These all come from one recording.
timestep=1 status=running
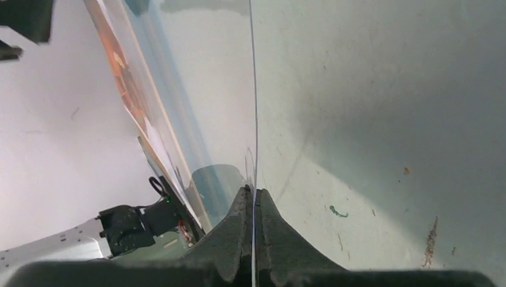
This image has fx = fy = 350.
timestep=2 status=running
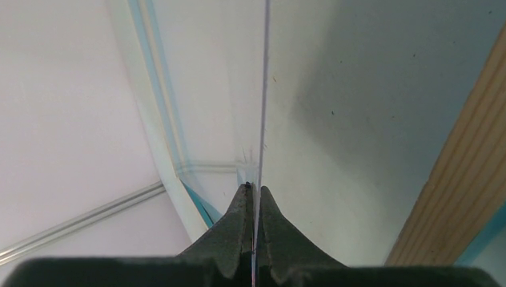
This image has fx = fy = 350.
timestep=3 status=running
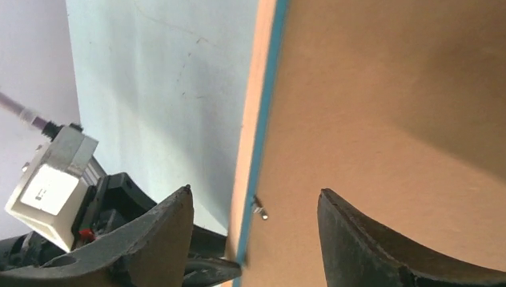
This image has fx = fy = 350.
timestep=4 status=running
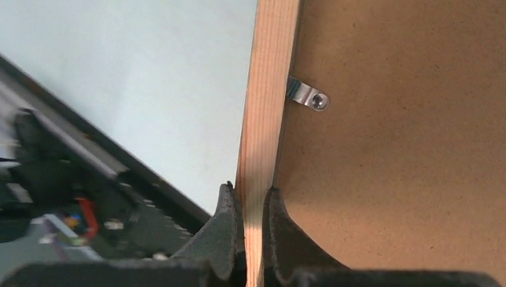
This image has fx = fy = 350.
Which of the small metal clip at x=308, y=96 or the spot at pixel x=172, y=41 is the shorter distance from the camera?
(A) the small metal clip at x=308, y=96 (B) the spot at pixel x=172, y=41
(A) the small metal clip at x=308, y=96
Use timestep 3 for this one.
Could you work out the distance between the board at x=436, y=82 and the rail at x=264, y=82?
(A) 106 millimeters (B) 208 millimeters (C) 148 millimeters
(A) 106 millimeters
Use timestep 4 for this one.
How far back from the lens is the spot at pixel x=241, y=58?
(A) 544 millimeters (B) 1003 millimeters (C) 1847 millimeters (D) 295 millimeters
(D) 295 millimeters
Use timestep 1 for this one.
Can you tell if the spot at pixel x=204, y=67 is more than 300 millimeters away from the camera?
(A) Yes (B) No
(B) No
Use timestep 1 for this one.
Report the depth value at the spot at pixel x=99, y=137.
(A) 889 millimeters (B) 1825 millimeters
(A) 889 millimeters
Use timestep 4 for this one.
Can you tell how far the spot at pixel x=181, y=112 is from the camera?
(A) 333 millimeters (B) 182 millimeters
(A) 333 millimeters
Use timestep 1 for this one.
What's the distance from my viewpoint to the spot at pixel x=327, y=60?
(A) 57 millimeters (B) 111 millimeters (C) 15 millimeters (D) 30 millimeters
(B) 111 millimeters
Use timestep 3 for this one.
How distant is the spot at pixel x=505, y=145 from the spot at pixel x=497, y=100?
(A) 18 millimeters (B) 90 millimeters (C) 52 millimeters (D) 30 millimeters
(A) 18 millimeters
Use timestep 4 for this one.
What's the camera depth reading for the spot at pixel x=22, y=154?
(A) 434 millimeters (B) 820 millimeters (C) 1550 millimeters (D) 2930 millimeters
(A) 434 millimeters
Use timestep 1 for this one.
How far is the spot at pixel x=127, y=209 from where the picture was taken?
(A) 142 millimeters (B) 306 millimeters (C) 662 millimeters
(C) 662 millimeters
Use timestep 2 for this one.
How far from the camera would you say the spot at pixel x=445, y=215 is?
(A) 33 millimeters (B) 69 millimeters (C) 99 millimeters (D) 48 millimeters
(C) 99 millimeters
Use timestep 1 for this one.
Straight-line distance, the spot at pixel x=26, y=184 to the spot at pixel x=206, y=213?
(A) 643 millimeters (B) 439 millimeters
(A) 643 millimeters
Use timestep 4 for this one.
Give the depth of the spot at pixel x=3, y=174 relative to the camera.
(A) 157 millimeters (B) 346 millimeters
(B) 346 millimeters
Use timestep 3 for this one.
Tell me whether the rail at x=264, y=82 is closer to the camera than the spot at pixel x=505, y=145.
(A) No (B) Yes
(A) No
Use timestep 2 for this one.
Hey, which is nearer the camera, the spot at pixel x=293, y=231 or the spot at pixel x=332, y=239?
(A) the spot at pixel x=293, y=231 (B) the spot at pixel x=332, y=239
(A) the spot at pixel x=293, y=231
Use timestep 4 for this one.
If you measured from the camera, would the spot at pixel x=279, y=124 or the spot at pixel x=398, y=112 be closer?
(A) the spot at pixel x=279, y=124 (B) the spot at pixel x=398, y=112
(A) the spot at pixel x=279, y=124
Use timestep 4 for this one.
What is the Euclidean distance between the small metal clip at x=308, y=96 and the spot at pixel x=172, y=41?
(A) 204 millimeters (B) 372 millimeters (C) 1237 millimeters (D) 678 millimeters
(A) 204 millimeters
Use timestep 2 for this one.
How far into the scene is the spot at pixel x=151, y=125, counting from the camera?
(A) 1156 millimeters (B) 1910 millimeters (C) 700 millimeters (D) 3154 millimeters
(C) 700 millimeters
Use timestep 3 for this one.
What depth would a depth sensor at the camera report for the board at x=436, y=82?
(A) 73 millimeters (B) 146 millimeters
(B) 146 millimeters
